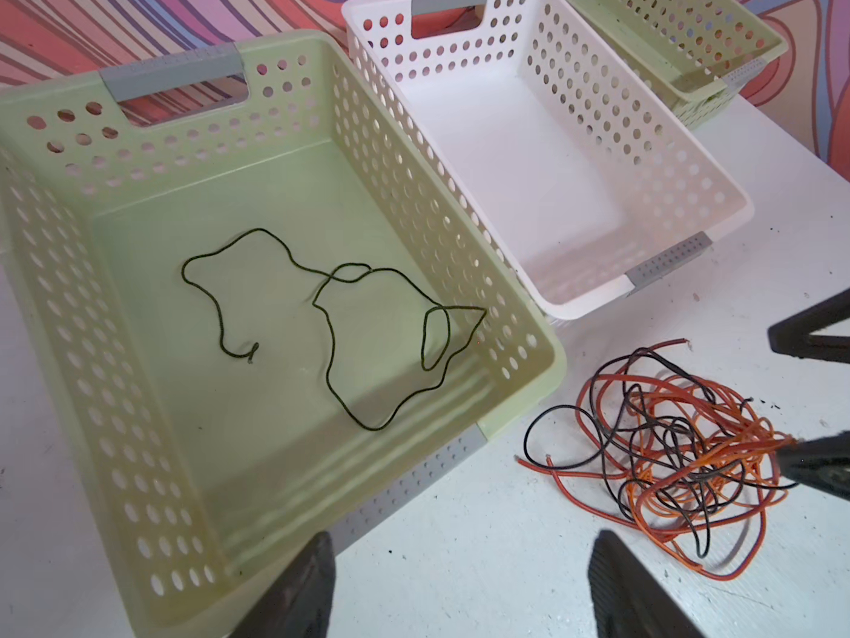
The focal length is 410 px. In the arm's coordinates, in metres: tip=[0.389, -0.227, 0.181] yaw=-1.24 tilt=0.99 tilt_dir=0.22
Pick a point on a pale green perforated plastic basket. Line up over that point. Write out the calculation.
Pale green perforated plastic basket: at (224, 457)
Where the gripper would land: (409, 569)
Error right in the picture ~ -0.114 m
Error up in the picture ~ 0.054 m
Picture right, in the arm's axes = (cos(yaw), sin(yaw)) = (cos(-1.24), sin(-1.24)) = (0.325, -0.946)
Picture up, in the arm's axes = (-sin(yaw), cos(yaw)) = (0.946, 0.325)
Move = error right * picture right + error up * picture up = -0.114 * (0.325, -0.946) + 0.054 * (0.946, 0.325) = (0.014, 0.125) m
Goal = tip + move = (0.389, -0.227) + (0.014, 0.125) = (0.403, -0.102) m
Distance to move = sqrt(0.014**2 + 0.125**2) = 0.126 m
Lined up already (within 0.02 m)? 0.126 >= 0.02, so no
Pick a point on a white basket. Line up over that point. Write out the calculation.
White basket: at (587, 182)
Where the gripper would land: (409, 569)
Error right in the picture ~ 0.154 m
Error up in the picture ~ 0.310 m
Picture right, in the arm's axes = (cos(yaw), sin(yaw)) = (cos(-1.24), sin(-1.24)) = (0.325, -0.946)
Picture up, in the arm's axes = (-sin(yaw), cos(yaw)) = (0.946, 0.325)
Move = error right * picture right + error up * picture up = 0.154 * (0.325, -0.946) + 0.310 * (0.946, 0.325) = (0.343, -0.045) m
Goal = tip + move = (0.389, -0.227) + (0.343, -0.045) = (0.732, -0.272) m
Distance to move = sqrt(0.343**2 + (-0.045)**2) = 0.346 m
Lined up already (within 0.02 m)? 0.346 >= 0.02, so no
